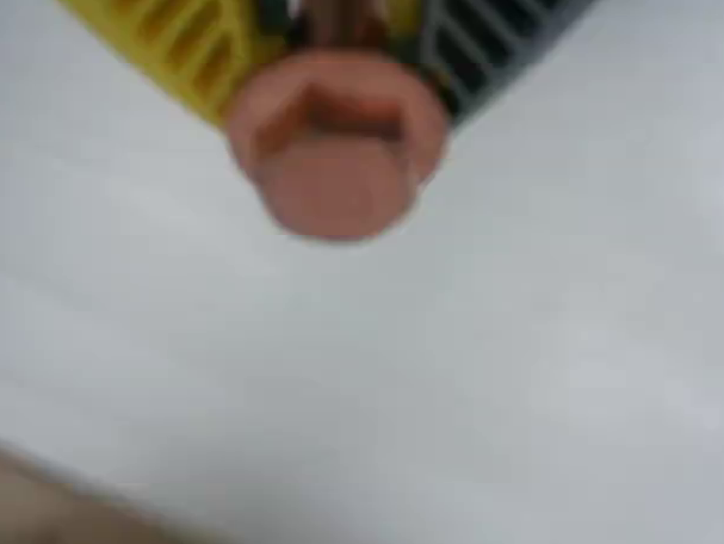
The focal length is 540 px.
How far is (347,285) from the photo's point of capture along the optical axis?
0.35 meters

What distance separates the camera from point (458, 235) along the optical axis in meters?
0.38

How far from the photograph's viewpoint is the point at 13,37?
12.55 inches

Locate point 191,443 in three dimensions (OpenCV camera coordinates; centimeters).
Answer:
(-9.8, 9.9, 31.2)

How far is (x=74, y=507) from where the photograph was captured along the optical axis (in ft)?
0.94

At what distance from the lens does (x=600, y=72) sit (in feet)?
1.25

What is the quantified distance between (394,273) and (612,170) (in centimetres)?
17.0

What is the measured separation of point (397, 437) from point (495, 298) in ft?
0.38

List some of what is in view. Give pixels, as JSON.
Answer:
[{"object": "copper bolt", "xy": [336, 154]}]

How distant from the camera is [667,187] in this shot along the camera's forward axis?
39.3cm

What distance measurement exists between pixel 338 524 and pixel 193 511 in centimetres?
8.5

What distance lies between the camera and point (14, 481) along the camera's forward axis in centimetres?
28.1

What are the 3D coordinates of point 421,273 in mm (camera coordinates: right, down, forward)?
(40, 1, 369)

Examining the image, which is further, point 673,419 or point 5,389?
point 673,419

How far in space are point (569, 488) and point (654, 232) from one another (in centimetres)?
19.2

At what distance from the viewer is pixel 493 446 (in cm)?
36.4
